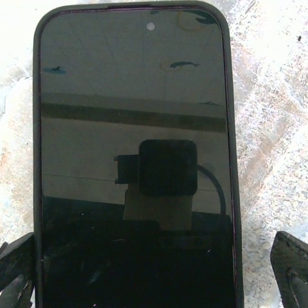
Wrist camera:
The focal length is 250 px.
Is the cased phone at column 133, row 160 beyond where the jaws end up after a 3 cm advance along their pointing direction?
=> nope
